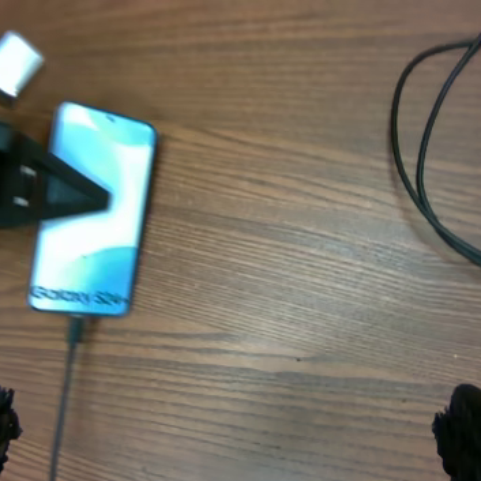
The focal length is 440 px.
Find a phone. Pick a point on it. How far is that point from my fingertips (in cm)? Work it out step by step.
Where the fingertips would meet: pixel (233, 405), depth ≈ 9.5 cm
Phone: pixel (85, 260), depth ≈ 33.9 cm
Forward = object depth - fingertip depth = 33.9 - 9.5 = 24.4 cm
Right of the fingertips ≈ -11.4 cm
Down from the fingertips ≈ -2.1 cm
Straight-line distance = √(forward² + right² + down²) = √(24.4² + (-11.4)² + (-2.1)²) = 27.0 cm
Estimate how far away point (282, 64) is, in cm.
37.7
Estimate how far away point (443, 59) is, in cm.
35.2
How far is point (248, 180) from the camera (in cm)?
36.2
